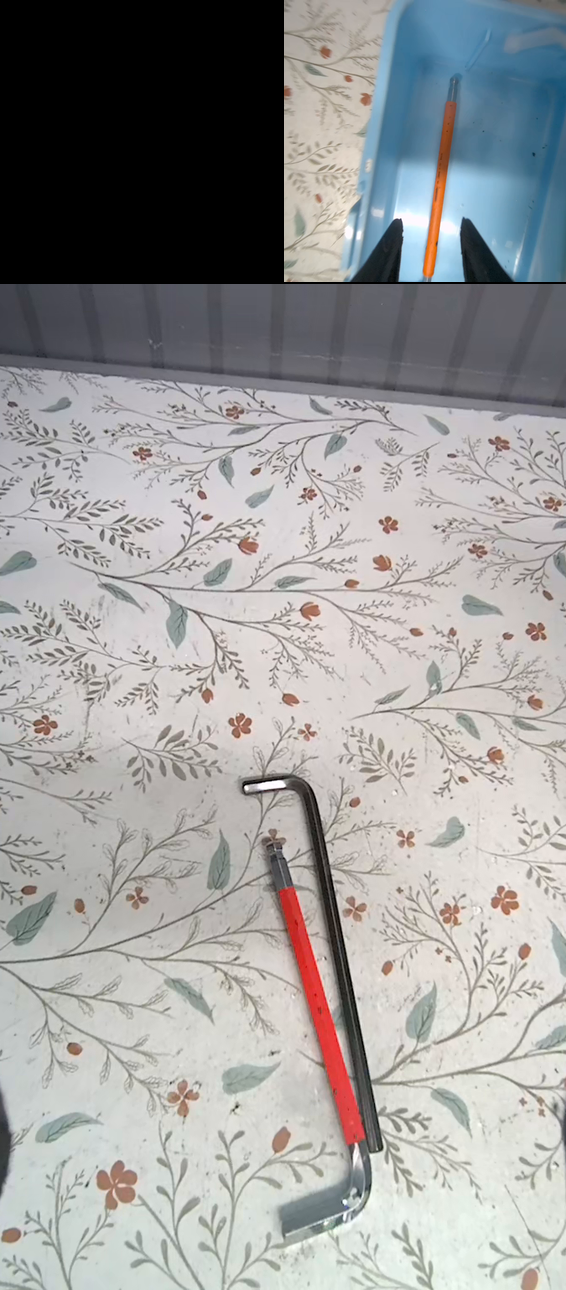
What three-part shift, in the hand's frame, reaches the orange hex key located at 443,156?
right 1 centimetre / up 0 centimetres / forward 6 centimetres
